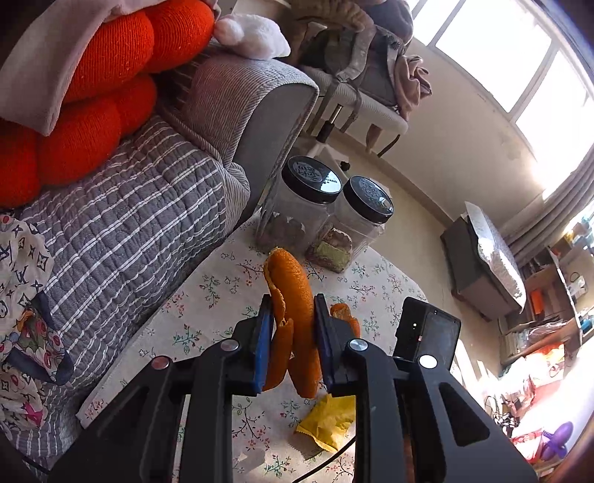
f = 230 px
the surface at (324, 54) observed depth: 28 inches
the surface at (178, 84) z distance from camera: 10 inches
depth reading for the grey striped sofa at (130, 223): 8 inches
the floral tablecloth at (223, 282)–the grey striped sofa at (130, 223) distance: 7 inches
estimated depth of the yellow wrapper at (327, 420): 10 inches
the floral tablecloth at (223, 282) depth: 13 inches
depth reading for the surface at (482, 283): 36 inches
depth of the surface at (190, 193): 10 inches
